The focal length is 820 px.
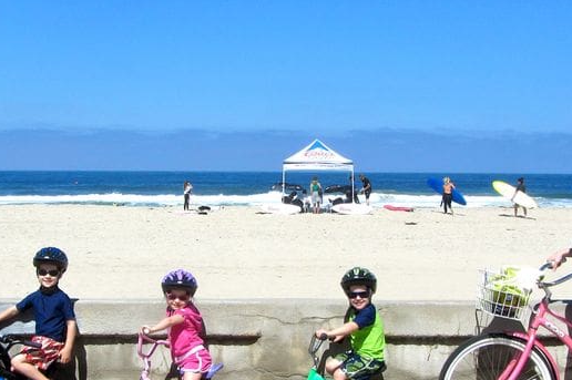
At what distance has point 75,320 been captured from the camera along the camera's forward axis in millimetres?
4988

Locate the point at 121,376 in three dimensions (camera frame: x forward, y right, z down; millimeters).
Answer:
(5084, -1032, 1168)

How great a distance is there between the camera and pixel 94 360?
5078mm

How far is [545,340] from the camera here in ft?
17.1

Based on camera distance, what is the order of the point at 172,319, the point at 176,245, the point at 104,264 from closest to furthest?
the point at 172,319 < the point at 104,264 < the point at 176,245

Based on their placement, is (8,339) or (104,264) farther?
(104,264)

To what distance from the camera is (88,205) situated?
44.2 meters

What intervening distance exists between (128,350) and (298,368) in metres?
1.08

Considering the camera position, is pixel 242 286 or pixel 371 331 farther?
pixel 242 286

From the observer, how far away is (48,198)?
55958mm

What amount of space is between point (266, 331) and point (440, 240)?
20.7m

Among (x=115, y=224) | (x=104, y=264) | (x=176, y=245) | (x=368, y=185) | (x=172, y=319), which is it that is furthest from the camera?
(x=368, y=185)

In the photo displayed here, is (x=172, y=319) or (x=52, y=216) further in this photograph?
(x=52, y=216)

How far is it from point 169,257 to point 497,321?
599 inches

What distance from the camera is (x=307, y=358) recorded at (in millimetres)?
5131

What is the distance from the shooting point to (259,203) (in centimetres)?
4921

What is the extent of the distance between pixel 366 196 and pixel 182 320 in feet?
118

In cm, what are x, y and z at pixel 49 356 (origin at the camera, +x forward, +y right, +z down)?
(481, -141, 99)

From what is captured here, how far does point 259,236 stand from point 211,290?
1196 centimetres

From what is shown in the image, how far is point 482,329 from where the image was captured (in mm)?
5196

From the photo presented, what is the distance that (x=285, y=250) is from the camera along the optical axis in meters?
21.6

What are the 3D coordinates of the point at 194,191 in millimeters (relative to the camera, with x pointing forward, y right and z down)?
(74510, -8315, 112)

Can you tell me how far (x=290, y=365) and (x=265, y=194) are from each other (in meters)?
58.5
